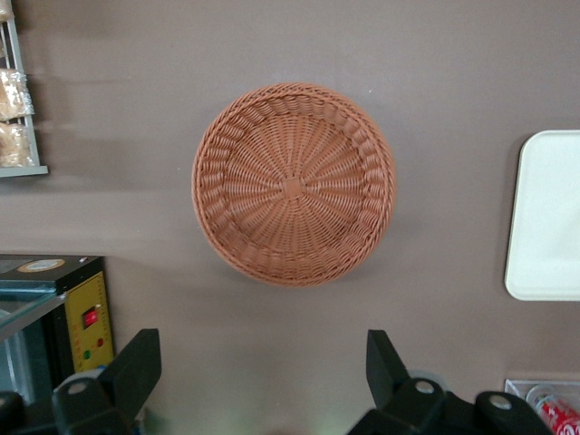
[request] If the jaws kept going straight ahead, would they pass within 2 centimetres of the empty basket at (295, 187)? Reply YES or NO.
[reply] NO
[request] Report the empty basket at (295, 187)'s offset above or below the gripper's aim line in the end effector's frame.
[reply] up 4.2 centimetres
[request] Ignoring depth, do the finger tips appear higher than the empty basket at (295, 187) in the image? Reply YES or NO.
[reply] NO
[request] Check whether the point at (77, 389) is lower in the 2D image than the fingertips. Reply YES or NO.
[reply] YES
